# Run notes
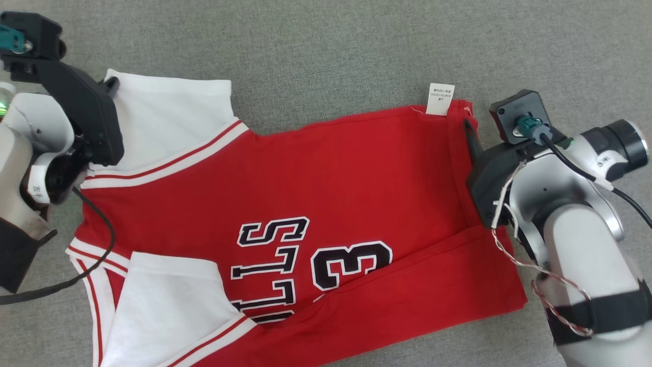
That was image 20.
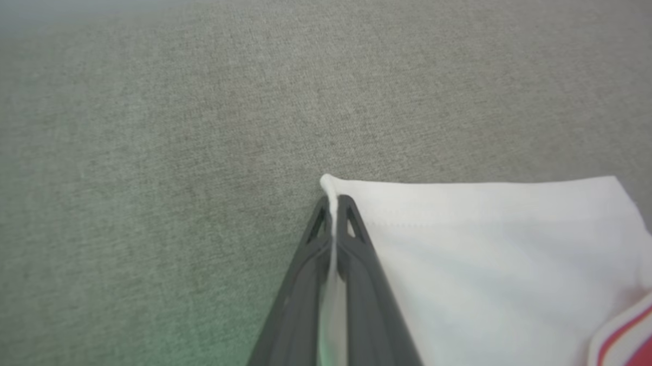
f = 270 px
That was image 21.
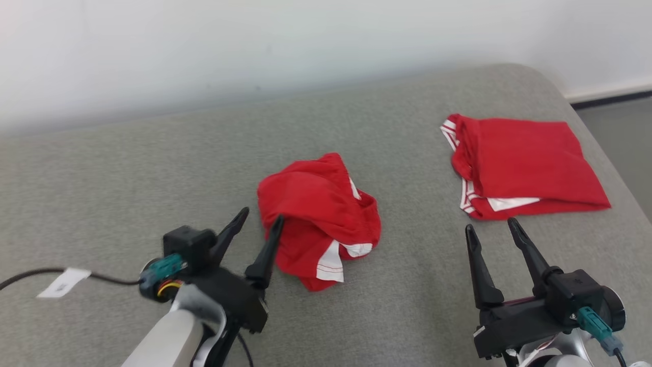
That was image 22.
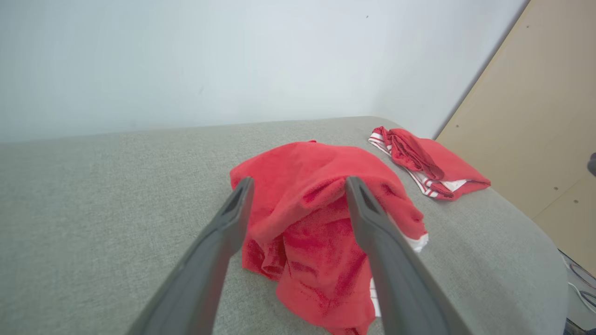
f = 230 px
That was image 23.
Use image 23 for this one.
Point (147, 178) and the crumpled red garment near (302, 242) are 17.6 cm apart.
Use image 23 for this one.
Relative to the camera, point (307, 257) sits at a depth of 14.8 cm.
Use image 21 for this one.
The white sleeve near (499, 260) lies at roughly 10.5 cm from the camera.
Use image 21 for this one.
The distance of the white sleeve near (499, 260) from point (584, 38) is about 17.8 cm.
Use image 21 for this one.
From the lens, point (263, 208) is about 10.2 cm away.
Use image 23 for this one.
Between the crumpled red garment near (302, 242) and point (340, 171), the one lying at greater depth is the crumpled red garment near (302, 242).
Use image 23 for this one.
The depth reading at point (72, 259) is 14.9 cm.
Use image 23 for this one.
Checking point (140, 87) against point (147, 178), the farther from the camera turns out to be point (140, 87).
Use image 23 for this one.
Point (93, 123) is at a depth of 37.7 cm.
